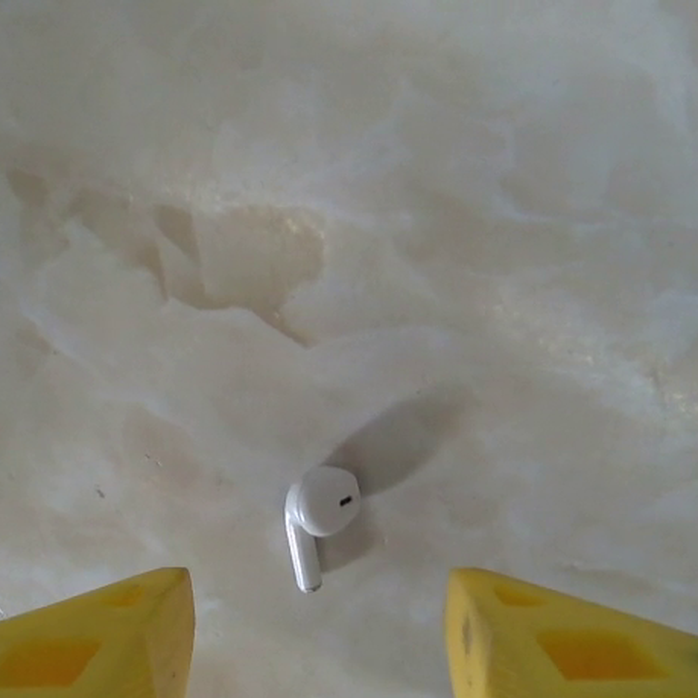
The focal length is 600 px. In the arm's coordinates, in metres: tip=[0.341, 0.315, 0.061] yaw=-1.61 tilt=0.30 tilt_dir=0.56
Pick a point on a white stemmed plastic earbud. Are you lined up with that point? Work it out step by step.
White stemmed plastic earbud: at (315, 523)
Spot straight below the gripper: (354, 477)
Error right in the picture ≈ -0.010 m
Error up in the picture ≈ -0.012 m
Picture right, in the arm's axes = (cos(yaw), sin(yaw)) = (cos(-1.61), sin(-1.61)) = (-0.039, -0.999)
Picture up, in the arm's axes = (-sin(yaw), cos(yaw)) = (0.999, -0.039)
Move = error right × picture right + error up × picture up = -0.010 × (-0.039, -0.999) + (-0.012) × (0.999, -0.039) = (-0.012, 0.010) m
Goal = tip + move = (0.341, 0.315) + (-0.012, 0.010) = (0.329, 0.325) m
Length of the move = √((-0.012)² + 0.010²) = 0.016 m
Lined up (within 0.02 m)? 0.016 < 0.02, so yes
